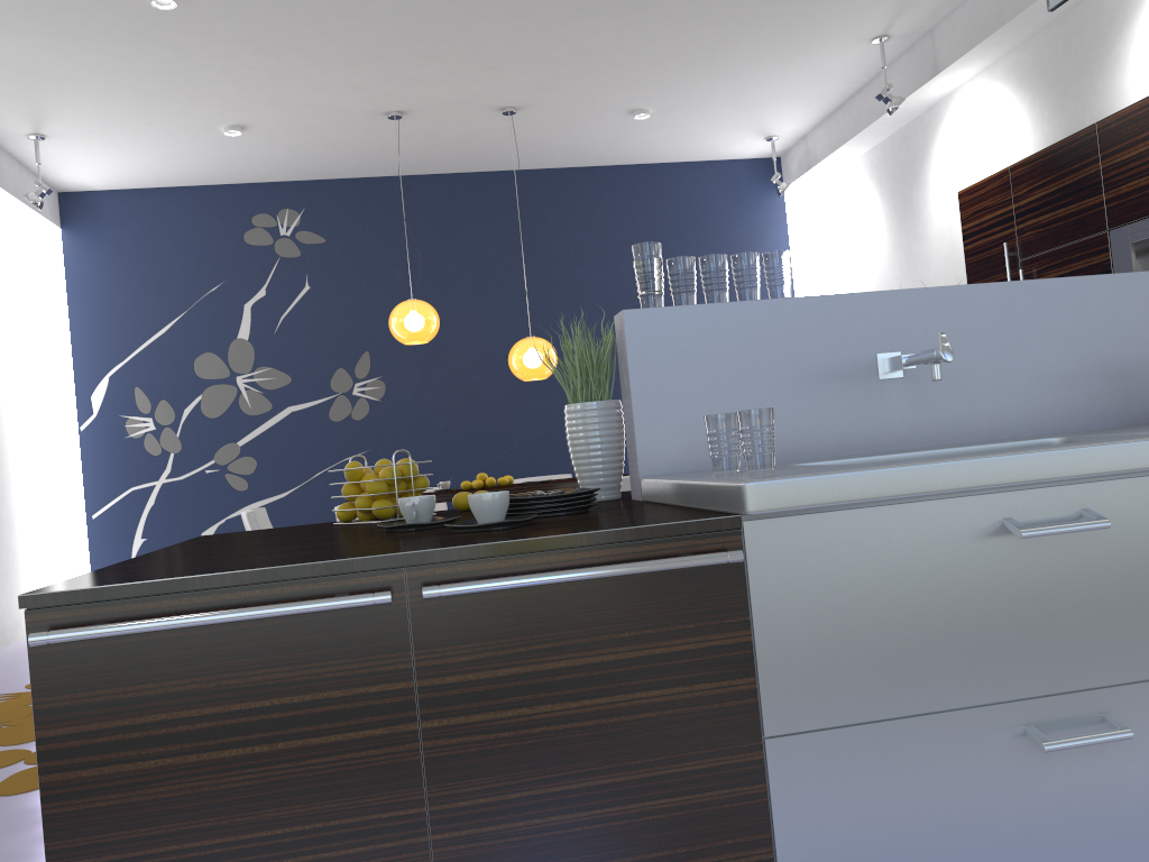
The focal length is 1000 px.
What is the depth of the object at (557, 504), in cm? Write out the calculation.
Edge pixels: (509, 506), (595, 502)
True span ≈ 18.6 cm
Span in the image = sqrt((595 - 509)^2 + (506 - 502)^2) = 86 px
Depth = focal length * true span / span in the image = 1000 * 18.6 / 86 = 216.3 cm
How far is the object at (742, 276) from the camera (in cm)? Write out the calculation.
Edge pixels: (744, 251), (747, 300)
True span ≈ 11.9 cm
Span in the image = sqrt((747 - 744)^2 + (300 - 251)^2) = 49 px
Depth = focal length * true span / span in the image = 1000 * 11.9 / 49 = 242.9 cm
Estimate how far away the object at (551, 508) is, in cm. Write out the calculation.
Edge pixels: (508, 509), (595, 504)
True span ≈ 18.6 cm
Span in the image = sqrt((595 - 508)^2 + (509 - 504)^2) = 87 px
Depth = focal length * true span / span in the image = 1000 * 18.6 / 87 = 213.8 cm
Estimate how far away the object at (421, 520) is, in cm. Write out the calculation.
Edge pixels: (382, 527), (457, 515)
True span ≈ 16.1 cm
Span in the image = sqrt((457 - 382)^2 + (527 - 515)^2) = 76 px
Depth = focal length * true span / span in the image = 1000 * 16.1 / 76 = 211.8 cm
